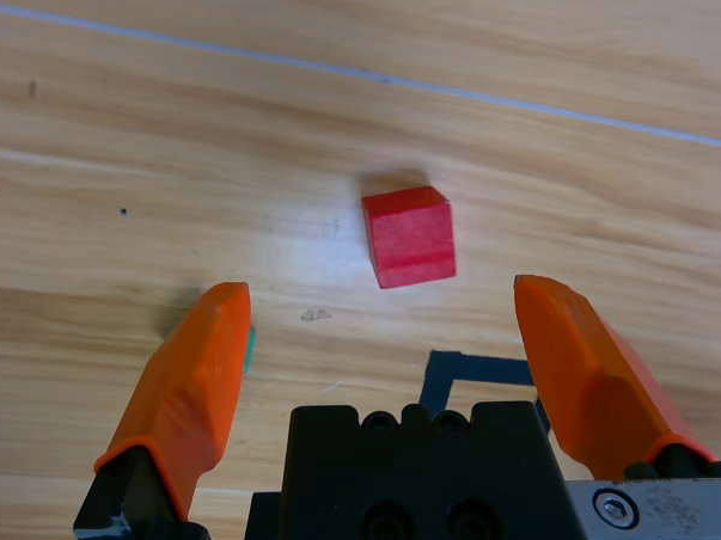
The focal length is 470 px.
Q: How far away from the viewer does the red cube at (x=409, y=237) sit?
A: About 23.4 cm.
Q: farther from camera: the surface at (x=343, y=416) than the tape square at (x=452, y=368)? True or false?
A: False.
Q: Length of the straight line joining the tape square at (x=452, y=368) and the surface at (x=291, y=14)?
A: About 22.7 cm.
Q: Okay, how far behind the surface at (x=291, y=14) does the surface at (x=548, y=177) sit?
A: About 4.2 cm.
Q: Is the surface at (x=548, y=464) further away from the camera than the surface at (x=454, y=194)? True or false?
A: False.
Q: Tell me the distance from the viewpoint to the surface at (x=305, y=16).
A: About 22.6 cm.
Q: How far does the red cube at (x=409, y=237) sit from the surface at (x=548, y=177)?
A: About 9.6 cm.
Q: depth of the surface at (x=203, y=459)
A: About 10.0 cm.
